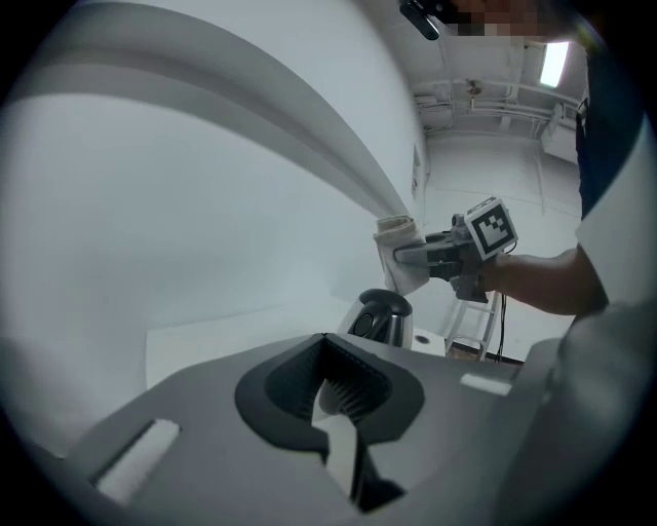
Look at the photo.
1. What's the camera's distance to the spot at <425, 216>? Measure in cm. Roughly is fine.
About 184 cm
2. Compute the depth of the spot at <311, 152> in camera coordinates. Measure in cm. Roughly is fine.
About 52 cm
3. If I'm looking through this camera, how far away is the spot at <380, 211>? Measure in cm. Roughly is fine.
About 112 cm
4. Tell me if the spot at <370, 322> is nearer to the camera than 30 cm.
Yes
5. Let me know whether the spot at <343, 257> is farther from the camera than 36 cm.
Yes
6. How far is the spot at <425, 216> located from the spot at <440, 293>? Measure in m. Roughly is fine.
About 1.04 m
